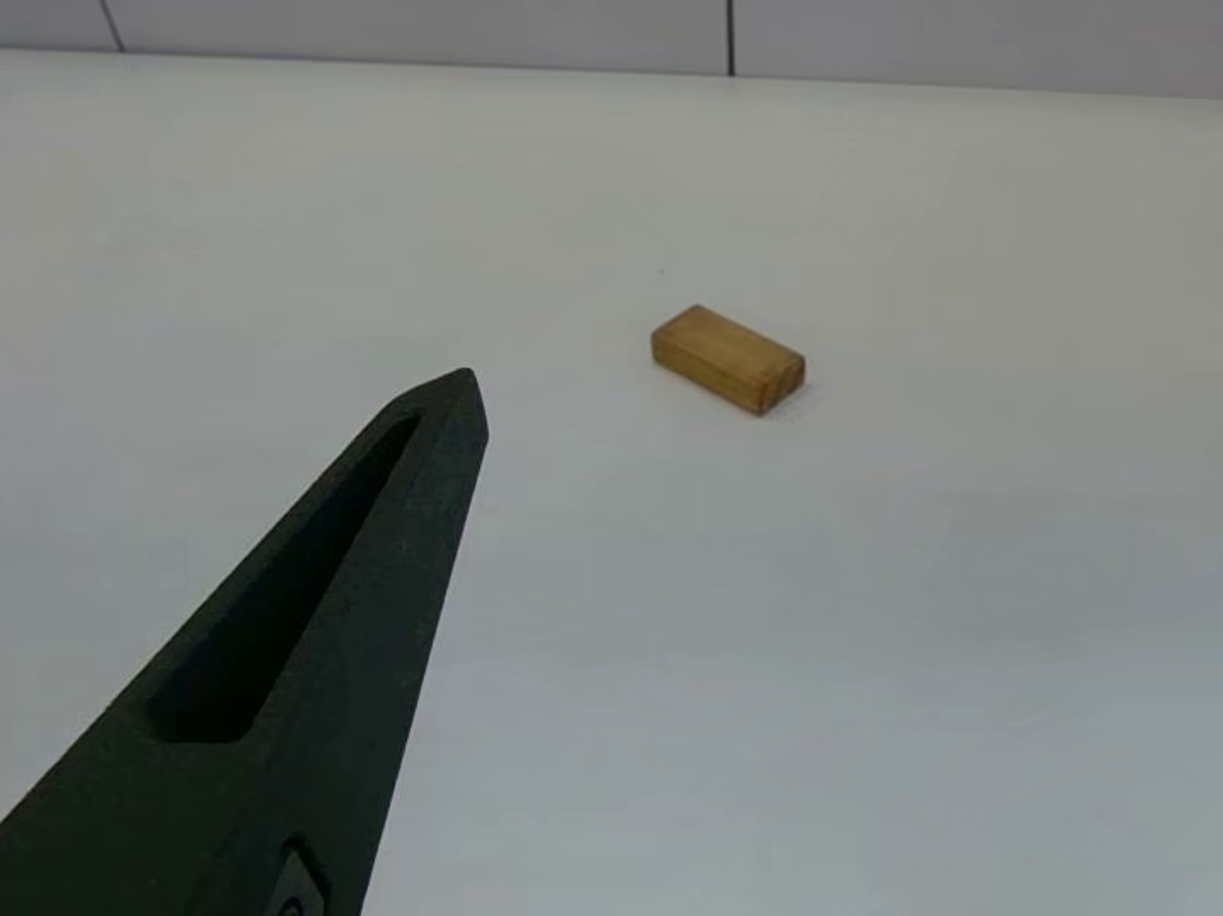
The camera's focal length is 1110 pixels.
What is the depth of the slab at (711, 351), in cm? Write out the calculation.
Actual span: about 6.0 cm
Edge pixels: (660, 326), (792, 392)
Span in pixels = sqrt((792 - 660)^2 + (392 - 326)^2) = 148 px
Depth = focal length * actual span / span in pixels = 1110 * 6.0 / 148 = 45.0 cm
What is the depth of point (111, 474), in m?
0.405
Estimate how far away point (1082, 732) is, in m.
0.330
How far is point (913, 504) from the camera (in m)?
0.402
